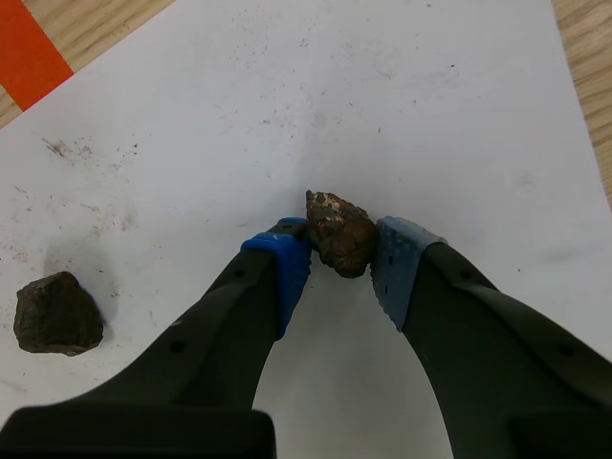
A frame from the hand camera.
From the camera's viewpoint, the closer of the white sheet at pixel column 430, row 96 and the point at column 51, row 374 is the white sheet at pixel column 430, row 96.
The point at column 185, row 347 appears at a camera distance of 8 centimeters.
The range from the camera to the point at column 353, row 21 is 9 centimeters.
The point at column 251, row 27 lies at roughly 10 centimeters from the camera.
